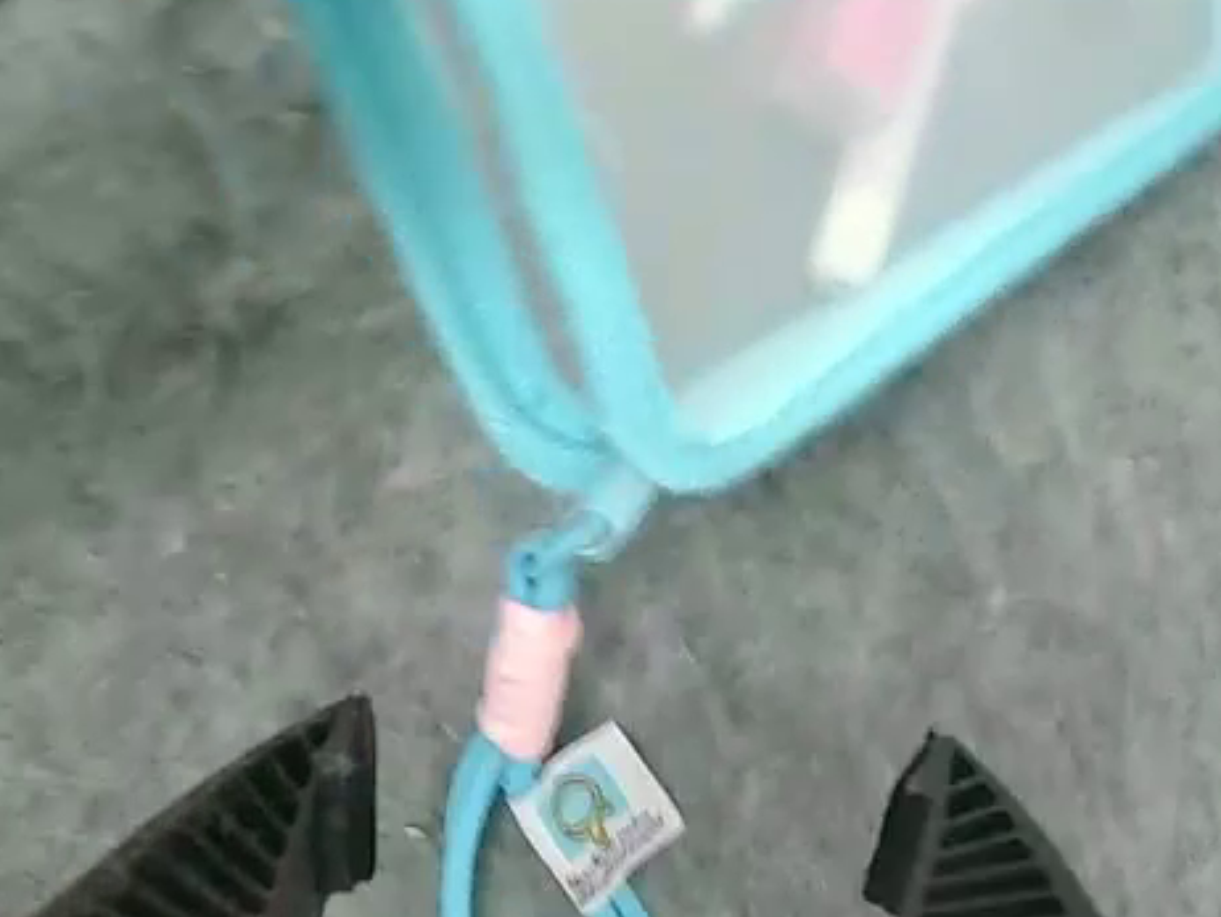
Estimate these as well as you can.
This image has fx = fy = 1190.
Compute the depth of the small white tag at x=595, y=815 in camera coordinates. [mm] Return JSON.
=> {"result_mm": 243}
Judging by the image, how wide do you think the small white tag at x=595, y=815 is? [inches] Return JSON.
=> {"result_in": 1.1}
